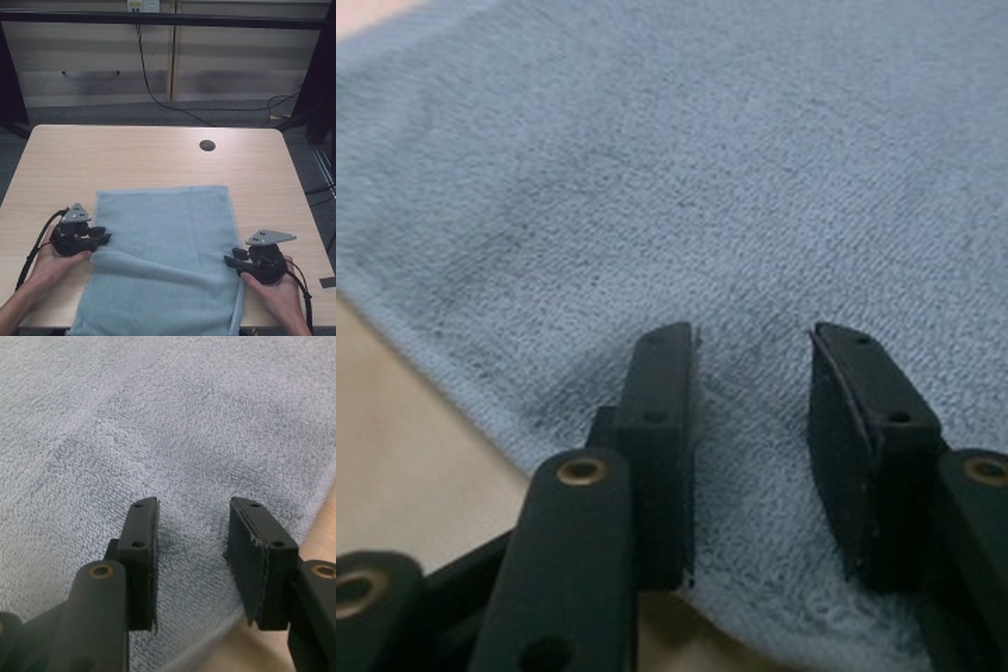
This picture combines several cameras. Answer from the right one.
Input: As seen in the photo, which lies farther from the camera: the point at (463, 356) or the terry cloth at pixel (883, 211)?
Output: the terry cloth at pixel (883, 211)
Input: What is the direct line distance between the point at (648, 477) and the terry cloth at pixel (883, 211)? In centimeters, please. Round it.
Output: 10cm
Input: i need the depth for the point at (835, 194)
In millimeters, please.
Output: 145mm
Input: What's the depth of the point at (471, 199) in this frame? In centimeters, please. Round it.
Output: 13cm
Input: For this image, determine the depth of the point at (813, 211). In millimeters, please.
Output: 139mm
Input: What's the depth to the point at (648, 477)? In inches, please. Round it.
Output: 3in
